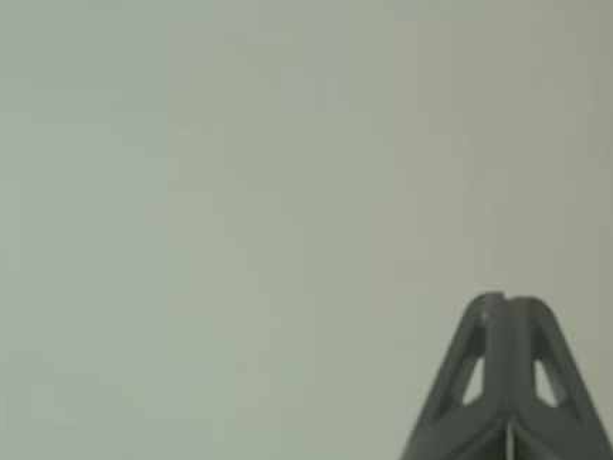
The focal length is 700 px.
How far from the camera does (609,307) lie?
2.513ft

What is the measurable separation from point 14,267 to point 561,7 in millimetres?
618

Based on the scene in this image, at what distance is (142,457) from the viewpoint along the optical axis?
908mm

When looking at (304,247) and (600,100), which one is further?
(304,247)

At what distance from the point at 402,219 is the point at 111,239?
30.2 cm

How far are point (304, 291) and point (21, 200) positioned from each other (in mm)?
290

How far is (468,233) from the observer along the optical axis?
2.469ft

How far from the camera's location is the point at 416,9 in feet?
2.22

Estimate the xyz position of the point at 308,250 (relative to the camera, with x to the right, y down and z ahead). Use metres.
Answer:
(0.003, 0.022, 0.781)

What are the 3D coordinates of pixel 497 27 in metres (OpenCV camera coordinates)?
(0.182, -0.196, 0.671)

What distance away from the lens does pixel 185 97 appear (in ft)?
2.40

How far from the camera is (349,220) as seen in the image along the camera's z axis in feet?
2.51

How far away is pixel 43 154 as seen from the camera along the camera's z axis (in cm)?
76.7

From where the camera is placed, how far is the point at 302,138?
0.74 m

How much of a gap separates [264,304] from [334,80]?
26.0 cm

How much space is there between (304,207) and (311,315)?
13.0cm

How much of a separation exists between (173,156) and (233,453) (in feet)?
1.25

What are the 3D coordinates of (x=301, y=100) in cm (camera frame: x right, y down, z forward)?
(-0.2, -12.6, 72.3)

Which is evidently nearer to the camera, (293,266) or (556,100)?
(556,100)

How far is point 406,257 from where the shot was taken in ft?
2.53
